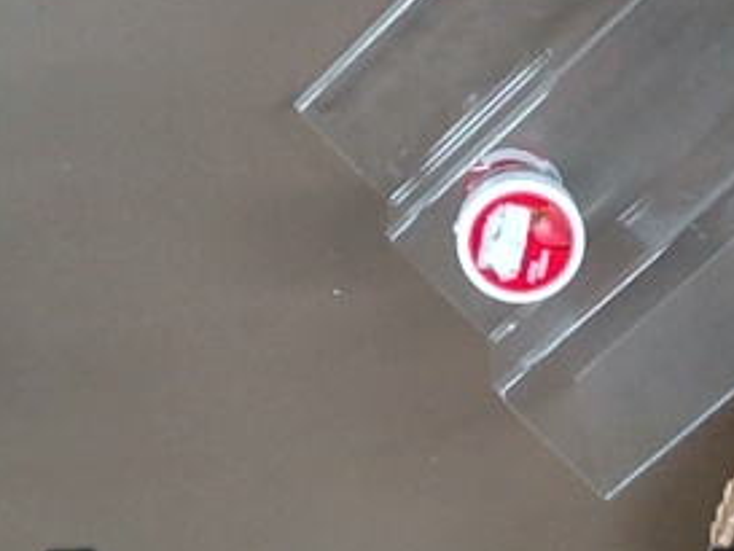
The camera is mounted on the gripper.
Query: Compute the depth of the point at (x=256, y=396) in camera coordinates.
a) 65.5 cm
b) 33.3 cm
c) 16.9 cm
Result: a
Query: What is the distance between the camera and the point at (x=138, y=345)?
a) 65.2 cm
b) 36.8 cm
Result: a
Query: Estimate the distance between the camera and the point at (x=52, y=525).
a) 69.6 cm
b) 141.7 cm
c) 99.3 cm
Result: a
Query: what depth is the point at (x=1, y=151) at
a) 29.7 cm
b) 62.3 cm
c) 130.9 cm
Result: b
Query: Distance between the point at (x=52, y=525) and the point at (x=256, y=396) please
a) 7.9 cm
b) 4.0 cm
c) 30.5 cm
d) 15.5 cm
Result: d
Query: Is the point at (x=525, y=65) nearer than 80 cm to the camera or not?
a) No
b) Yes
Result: b
